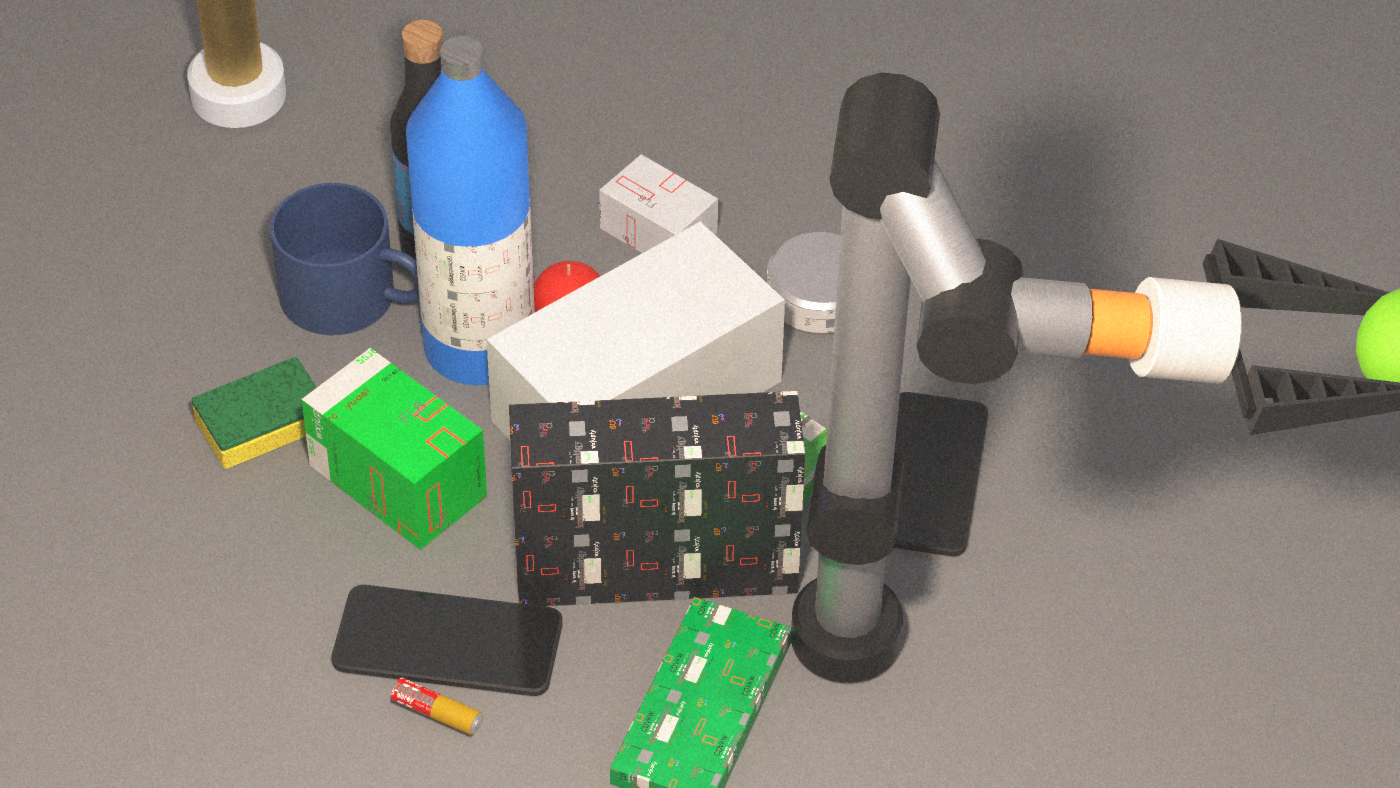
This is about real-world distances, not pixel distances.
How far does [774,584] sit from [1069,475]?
25.4 centimetres

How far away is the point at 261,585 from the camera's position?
2.36m

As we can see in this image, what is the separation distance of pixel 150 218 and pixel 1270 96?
3.082ft

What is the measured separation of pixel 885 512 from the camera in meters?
2.18

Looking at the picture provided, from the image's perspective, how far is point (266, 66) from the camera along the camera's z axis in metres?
2.68

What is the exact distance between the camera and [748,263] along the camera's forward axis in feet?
8.47

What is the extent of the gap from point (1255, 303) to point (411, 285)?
0.78 metres

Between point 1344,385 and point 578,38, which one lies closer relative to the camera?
point 1344,385

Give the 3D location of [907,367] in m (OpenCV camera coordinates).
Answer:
(0.162, -0.021, 2.510)

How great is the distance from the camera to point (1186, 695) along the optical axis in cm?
230.6

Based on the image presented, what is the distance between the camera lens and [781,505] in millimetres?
2283

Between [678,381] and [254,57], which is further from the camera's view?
[254,57]

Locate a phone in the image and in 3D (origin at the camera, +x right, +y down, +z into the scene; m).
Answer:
(448, 640), at (-0.181, 0.178, 2.321)

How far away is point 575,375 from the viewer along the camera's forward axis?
2.37 meters

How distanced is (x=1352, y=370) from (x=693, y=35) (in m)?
0.64

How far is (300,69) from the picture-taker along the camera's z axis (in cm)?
272.6

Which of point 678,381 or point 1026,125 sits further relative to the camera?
point 1026,125

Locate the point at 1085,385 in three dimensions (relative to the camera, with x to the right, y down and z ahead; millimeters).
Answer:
(299, -7, 2499)
